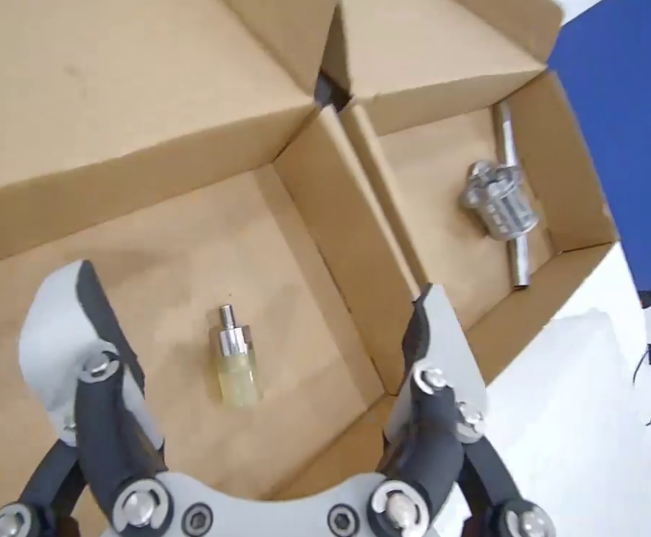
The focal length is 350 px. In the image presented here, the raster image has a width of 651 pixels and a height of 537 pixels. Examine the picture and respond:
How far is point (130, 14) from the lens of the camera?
0.18 meters

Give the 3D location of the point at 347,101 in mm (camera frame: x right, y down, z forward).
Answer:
(14, -108, 230)

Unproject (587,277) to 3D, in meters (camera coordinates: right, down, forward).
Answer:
(0.256, 0.009, 0.371)

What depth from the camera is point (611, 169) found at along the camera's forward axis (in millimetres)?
814

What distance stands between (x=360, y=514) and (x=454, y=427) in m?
0.03

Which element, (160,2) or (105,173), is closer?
(105,173)

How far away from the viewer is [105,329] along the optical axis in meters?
0.09

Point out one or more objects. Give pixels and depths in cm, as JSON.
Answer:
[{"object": "thin steel rod", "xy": [521, 263], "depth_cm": 40.3}]

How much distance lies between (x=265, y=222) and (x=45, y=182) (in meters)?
0.14

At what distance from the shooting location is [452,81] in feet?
0.98

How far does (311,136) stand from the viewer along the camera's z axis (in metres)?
0.22

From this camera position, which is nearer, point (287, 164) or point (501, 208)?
point (287, 164)

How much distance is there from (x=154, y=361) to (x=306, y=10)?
0.21 meters

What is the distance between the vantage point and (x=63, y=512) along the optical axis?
0.226 ft

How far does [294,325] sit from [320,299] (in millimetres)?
30

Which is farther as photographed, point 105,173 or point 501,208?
point 501,208

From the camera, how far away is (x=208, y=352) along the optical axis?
20.4 centimetres

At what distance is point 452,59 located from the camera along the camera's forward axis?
318 millimetres
